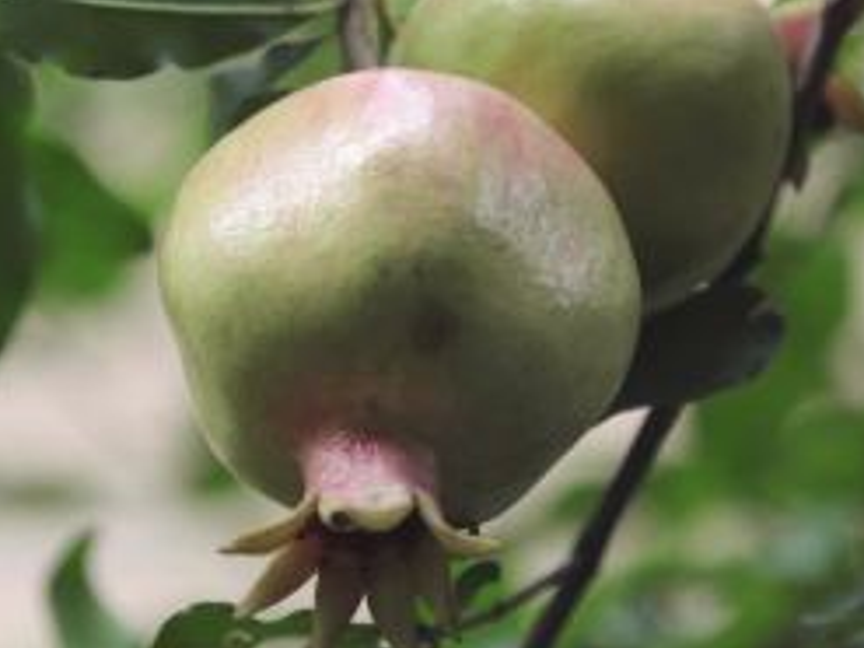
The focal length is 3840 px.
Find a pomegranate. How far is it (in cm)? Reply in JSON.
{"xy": [390, 324], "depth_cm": 55.8}
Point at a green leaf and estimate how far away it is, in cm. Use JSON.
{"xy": [120, 1], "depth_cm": 62.8}
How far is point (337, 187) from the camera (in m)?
0.565
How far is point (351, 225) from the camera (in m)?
0.561
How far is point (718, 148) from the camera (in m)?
0.618
